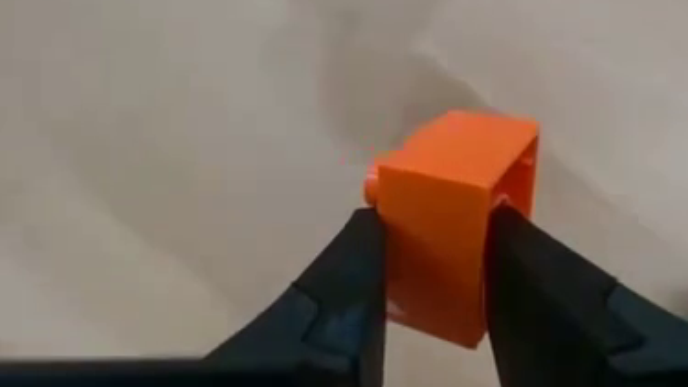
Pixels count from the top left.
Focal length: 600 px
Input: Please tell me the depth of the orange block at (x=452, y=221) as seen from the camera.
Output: Roughly 9.4 centimeters
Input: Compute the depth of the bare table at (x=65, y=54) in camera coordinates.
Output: Roughly 26.1 centimeters
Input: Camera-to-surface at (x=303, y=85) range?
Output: Roughly 24.0 centimeters
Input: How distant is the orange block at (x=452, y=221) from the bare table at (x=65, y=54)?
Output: Roughly 22.6 centimeters
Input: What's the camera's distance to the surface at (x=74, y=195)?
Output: Roughly 27.7 centimeters
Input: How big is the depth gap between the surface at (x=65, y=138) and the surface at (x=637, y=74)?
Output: Roughly 6.2 centimeters
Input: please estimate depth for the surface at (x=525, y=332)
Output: Roughly 8.0 centimeters
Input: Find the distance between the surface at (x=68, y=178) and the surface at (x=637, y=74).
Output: Roughly 24.4 centimeters
